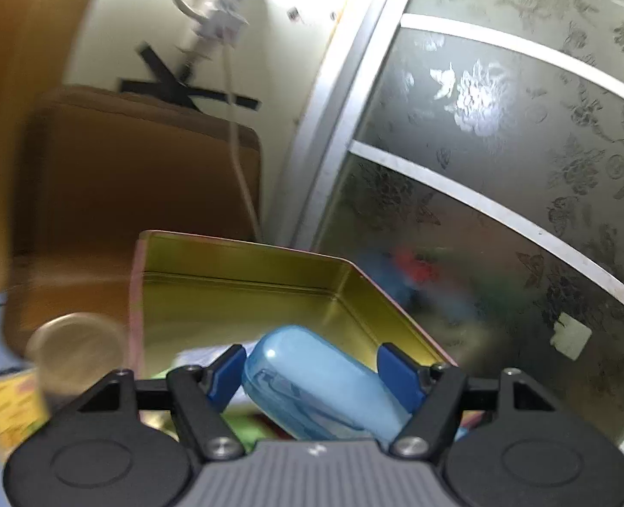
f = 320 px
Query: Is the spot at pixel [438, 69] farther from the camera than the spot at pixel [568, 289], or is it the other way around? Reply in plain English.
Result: Farther: the spot at pixel [438, 69]
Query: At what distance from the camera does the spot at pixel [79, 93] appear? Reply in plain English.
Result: Looks like 270 millimetres.
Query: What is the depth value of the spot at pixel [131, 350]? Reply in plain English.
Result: I'd say 184 millimetres.
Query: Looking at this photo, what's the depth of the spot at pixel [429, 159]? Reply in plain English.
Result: Looks like 467 millimetres.
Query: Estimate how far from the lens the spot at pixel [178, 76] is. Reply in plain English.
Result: 362 millimetres, roughly.
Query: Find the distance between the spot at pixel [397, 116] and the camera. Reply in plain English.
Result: 497 millimetres.
